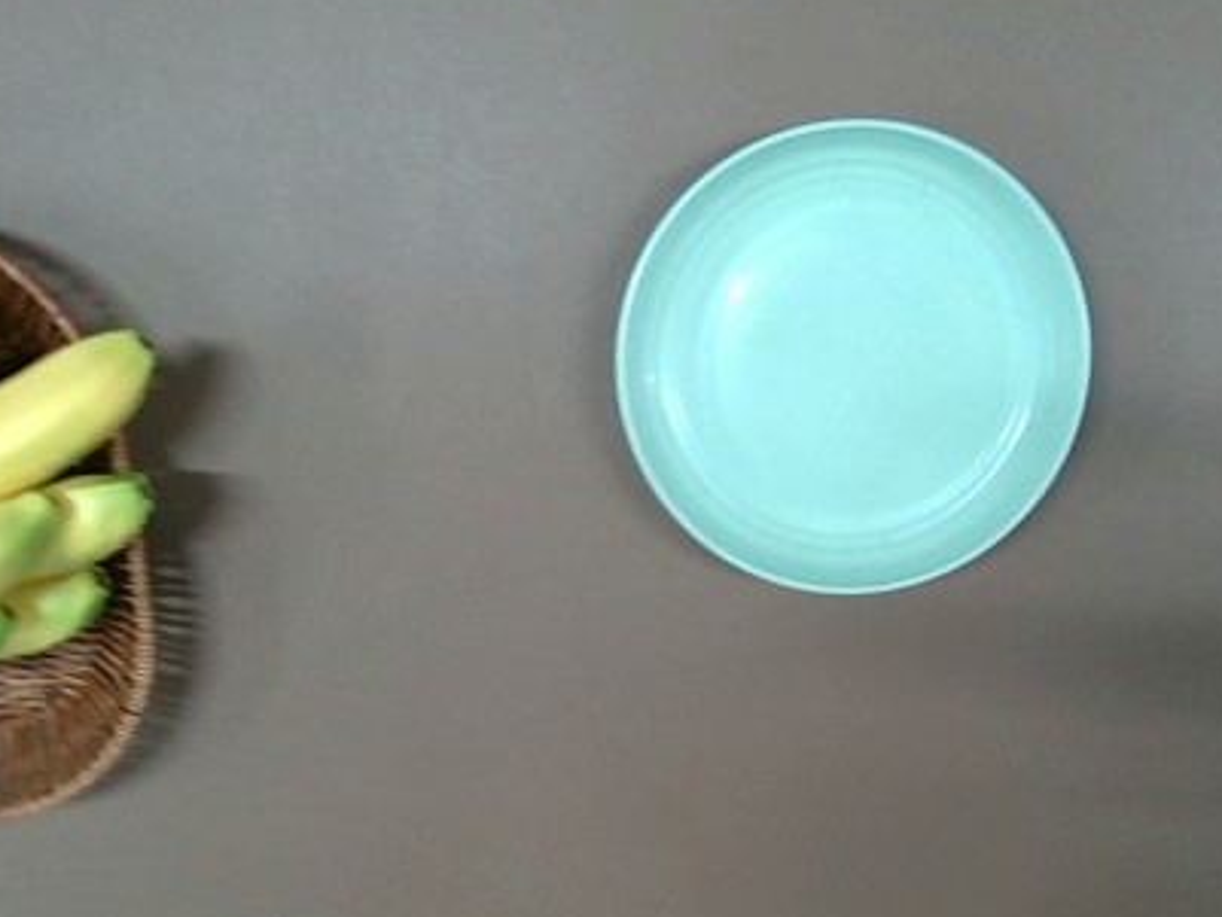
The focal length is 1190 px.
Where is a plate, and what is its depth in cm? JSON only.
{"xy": [857, 327], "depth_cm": 51.5}
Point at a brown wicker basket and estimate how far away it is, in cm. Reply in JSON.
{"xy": [10, 738], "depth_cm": 57.1}
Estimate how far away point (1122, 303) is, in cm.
51.2
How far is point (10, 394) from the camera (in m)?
0.472
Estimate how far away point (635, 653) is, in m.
0.560
